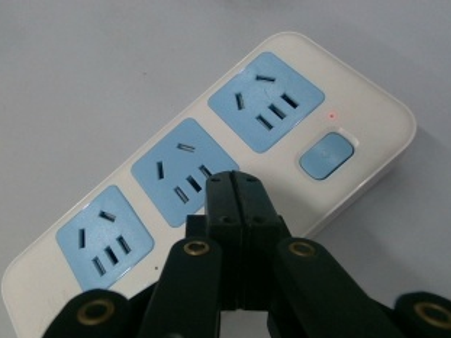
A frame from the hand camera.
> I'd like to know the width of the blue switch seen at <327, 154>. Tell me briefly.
Roughly 1.1 centimetres.
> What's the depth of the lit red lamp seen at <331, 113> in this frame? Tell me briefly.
Somewhere near 11.4 centimetres.
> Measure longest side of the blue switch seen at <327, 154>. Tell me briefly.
Around 1.8 centimetres, longest side.
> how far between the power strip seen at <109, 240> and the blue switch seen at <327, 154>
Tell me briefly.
Approximately 8.7 centimetres.
